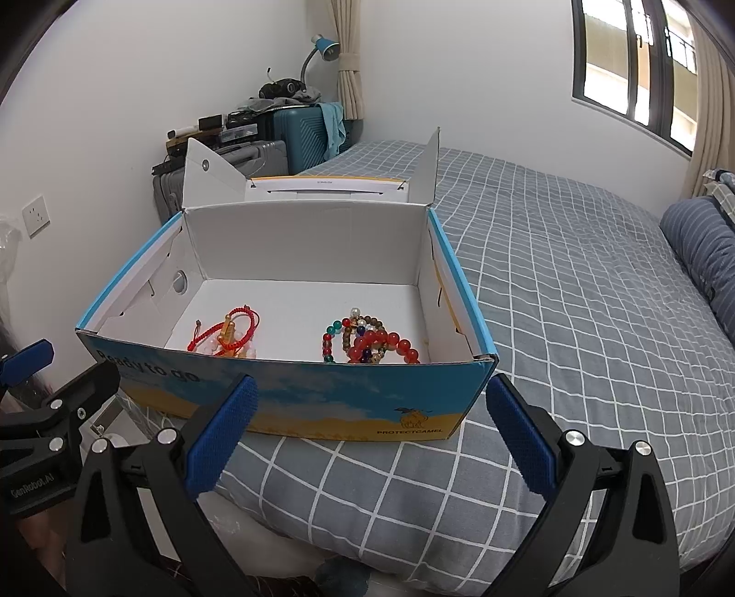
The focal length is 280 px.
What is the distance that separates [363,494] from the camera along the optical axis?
184 millimetres

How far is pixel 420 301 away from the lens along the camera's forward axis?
14.40 inches

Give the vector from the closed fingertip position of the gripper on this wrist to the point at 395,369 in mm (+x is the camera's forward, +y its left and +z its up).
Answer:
(20, -10, -2)

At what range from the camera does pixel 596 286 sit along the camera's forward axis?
0.426 m

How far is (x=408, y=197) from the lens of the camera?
0.546 m

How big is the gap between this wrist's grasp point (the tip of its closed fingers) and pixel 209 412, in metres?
0.077

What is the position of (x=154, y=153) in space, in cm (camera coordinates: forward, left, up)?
(62.4, 73.1, 48.1)

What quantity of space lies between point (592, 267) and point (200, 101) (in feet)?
4.276

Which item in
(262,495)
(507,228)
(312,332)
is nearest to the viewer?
(262,495)

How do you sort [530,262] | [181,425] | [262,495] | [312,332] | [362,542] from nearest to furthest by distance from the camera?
[362,542]
[262,495]
[181,425]
[312,332]
[530,262]

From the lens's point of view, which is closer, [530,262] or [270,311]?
[270,311]

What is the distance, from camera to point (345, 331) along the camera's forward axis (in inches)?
12.20

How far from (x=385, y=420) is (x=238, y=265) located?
301mm

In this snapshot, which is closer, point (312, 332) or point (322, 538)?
point (322, 538)

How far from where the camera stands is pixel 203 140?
0.696 metres

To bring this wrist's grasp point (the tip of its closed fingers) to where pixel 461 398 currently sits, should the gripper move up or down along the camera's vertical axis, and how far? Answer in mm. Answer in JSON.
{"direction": "down", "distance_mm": 30}

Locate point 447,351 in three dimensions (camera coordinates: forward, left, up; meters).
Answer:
(0.237, -0.062, -0.045)

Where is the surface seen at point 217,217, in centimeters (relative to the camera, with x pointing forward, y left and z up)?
(32.0, 20.7, 10.6)

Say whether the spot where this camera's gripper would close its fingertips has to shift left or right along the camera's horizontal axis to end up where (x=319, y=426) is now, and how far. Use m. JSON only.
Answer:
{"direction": "left", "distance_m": 0.045}

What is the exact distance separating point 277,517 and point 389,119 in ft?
4.711

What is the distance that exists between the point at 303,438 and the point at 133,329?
0.715 ft

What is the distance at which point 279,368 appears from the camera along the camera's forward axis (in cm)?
14.9

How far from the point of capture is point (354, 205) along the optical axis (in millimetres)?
321

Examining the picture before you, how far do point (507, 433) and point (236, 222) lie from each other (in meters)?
0.363

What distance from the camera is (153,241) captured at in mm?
251

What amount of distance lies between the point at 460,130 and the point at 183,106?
1129 mm

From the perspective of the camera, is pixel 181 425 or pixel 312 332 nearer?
pixel 181 425
